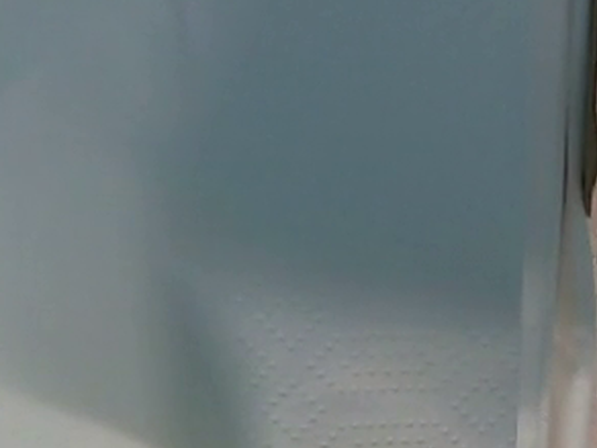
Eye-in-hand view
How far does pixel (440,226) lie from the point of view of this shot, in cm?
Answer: about 9.3 cm
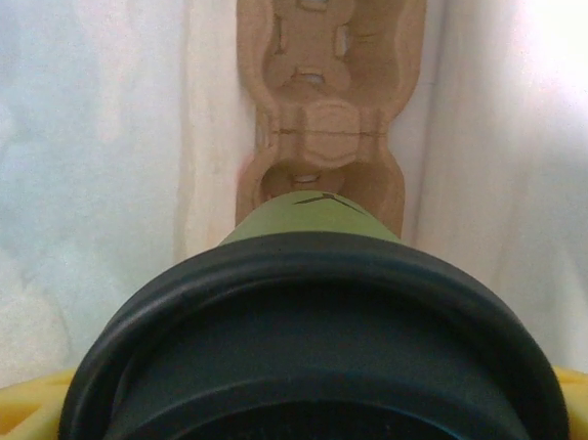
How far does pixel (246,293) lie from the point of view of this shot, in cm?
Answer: about 6.3 cm
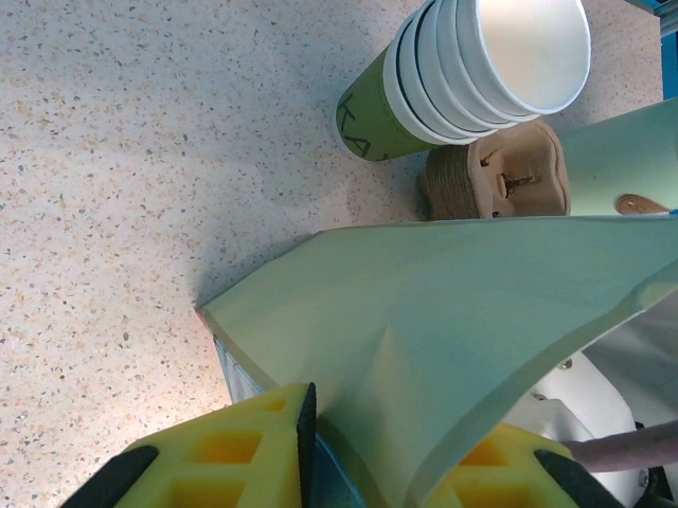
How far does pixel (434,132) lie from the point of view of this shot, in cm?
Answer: about 25.3 cm
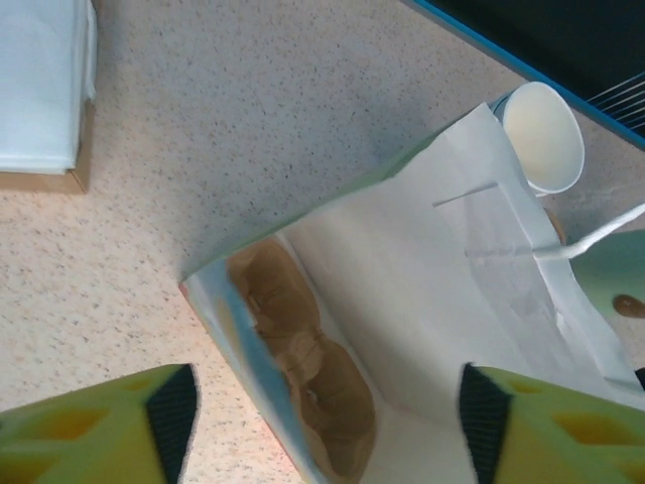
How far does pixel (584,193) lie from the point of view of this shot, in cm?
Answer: about 57.9 cm
